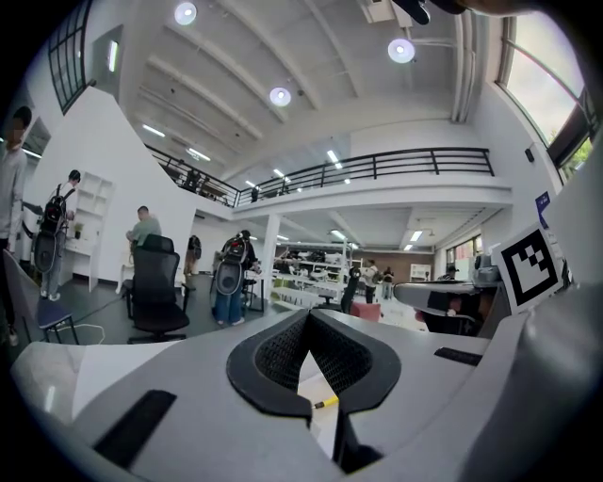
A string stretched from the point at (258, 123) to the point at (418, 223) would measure 6.74 meters.
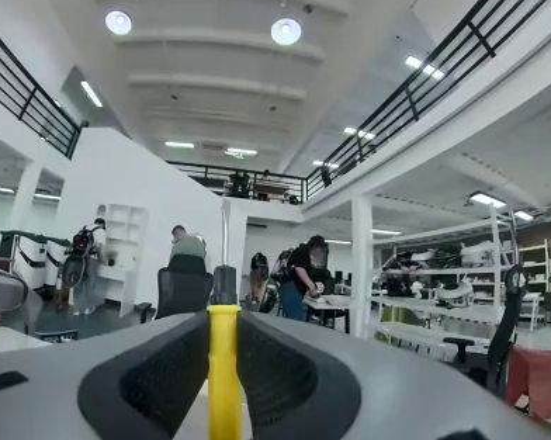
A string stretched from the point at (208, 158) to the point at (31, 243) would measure 7.76 meters.
